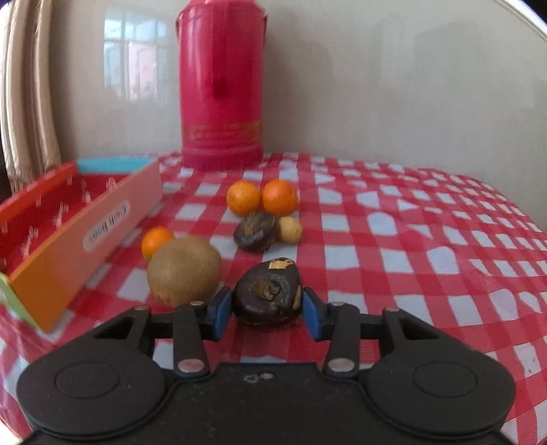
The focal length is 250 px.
> How far is it from the spot at <60, 221> over to the spot at <256, 242> in inches? Tell me briefly.
approx 10.0 in
> So which is further, the spot at <109, 86> or the spot at <256, 242>? Answer in a sentence.
The farther one is the spot at <109, 86>.
> For the log: distance between the spot at <388, 248> and the spot at <156, 301> in inches? Tell me briefly.
7.9 in
> Roughly how far is the spot at <109, 86> from the spot at <145, 93> in the actual scene in inches? Answer in a sentence.
That's roughly 4.2 in.
> Tell me how far into the scene the spot at <388, 248> sits, measured from the camera. I need it in inches. Tell me briefly.
Somewhere near 8.5 in.
> what is the distance from camera to the spot at <445, 203> minus the distance to the spot at <60, 221>
I need it in inches. Tell me briefly.
About 2.6 in.
> If I'm looking through this camera, how far away is the spot at <145, 93> in inches? Tell me briefly.
17.3 in.
> Given 10 in, is the spot at <156, 301> nearer the camera than that? Yes or no?
yes
